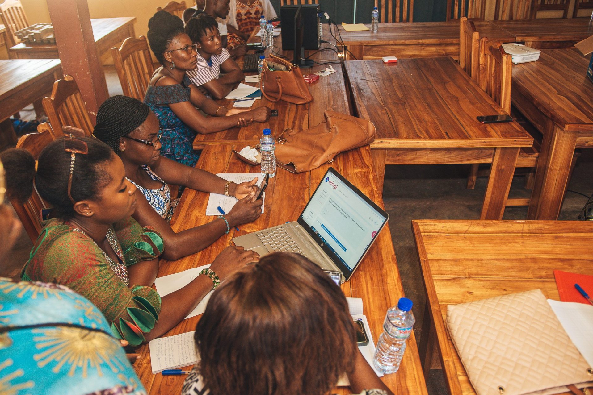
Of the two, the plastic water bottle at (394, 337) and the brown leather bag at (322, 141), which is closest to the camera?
plastic water bottle

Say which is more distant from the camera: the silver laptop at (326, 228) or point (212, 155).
point (212, 155)

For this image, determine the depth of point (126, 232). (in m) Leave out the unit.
1.82

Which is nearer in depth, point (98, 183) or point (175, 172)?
point (98, 183)

